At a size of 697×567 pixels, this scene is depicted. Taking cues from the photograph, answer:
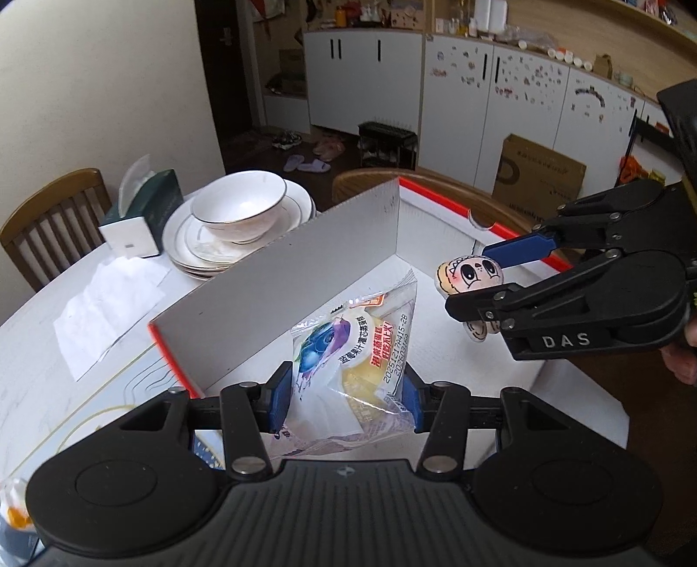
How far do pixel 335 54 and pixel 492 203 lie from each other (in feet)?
6.752

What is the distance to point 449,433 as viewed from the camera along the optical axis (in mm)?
72

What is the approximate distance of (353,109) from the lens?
2.039 meters

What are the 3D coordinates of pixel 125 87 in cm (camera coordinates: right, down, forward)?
(-73.7, -68.0, 74.8)

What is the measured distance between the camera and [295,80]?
2234 millimetres

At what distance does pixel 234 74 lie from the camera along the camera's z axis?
236.2 centimetres

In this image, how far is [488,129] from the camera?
1.500 m

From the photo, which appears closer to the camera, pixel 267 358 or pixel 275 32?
pixel 267 358

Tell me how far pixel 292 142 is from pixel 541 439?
2.767m

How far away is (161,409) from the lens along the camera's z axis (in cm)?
8.2

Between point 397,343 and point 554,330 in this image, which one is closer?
point 554,330

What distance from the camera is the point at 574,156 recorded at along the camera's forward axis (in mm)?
1238

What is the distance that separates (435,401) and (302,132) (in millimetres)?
2847

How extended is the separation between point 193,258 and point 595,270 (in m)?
0.379

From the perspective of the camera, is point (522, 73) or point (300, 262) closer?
point (300, 262)

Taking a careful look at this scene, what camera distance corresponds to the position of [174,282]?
1.269ft

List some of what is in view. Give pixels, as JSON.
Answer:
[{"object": "clear plastic snack packet", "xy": [353, 362]}]

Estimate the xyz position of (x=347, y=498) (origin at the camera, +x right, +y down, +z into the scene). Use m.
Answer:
(0.000, 0.038, 0.051)
